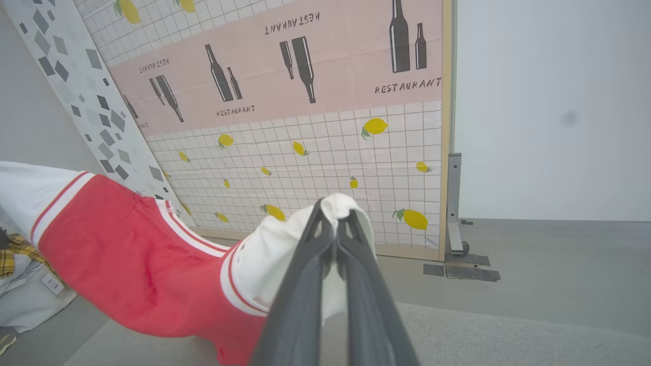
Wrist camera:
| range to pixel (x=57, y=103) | 125 cm. |
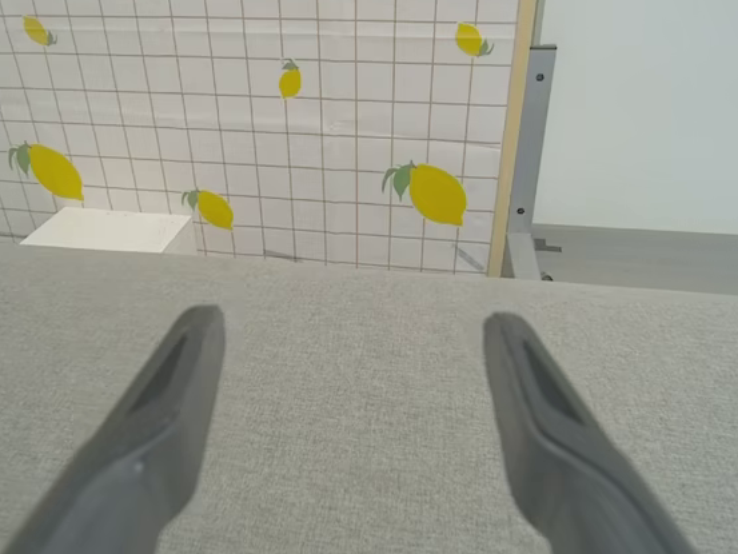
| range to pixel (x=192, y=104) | 92 cm. |
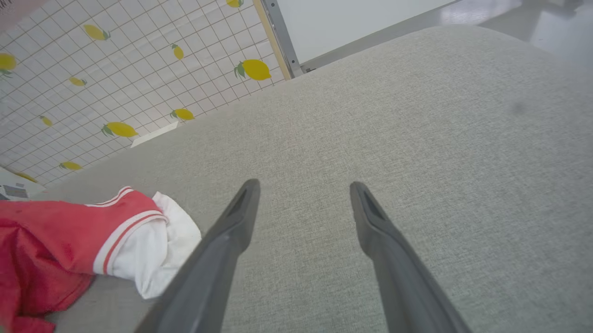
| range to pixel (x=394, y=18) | 96 cm. |
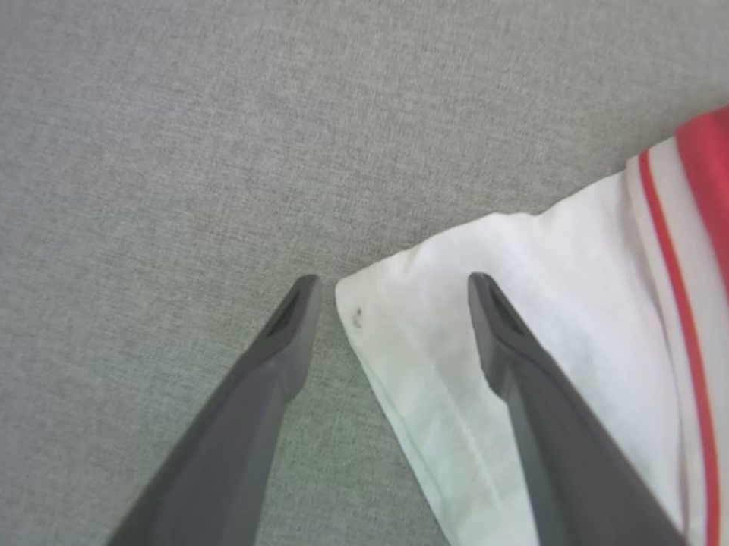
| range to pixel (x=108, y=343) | 13 cm. |
